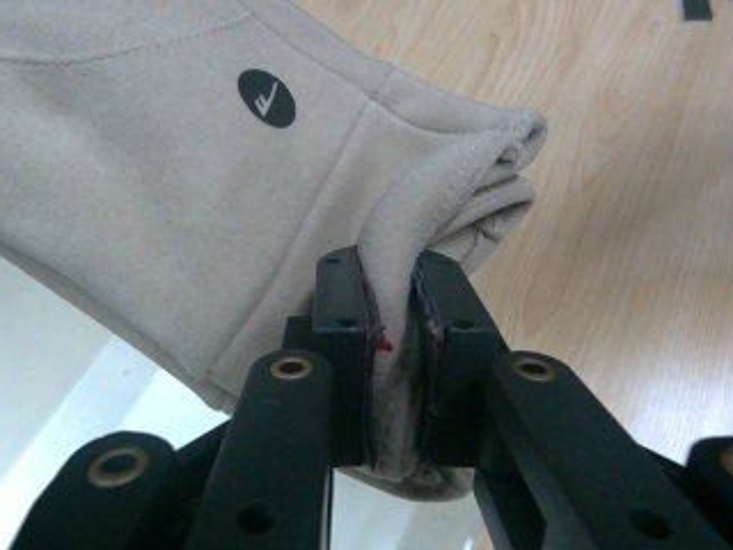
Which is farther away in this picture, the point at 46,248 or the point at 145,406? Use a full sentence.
Between the point at 46,248 and the point at 145,406, the greater distance from the camera belongs to the point at 145,406.
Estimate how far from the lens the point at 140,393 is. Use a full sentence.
From the viewpoint of this photo, the point at 140,393 is 33.2 centimetres away.
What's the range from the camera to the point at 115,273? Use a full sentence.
Looking through the camera, the point at 115,273 is about 10.3 centimetres away.
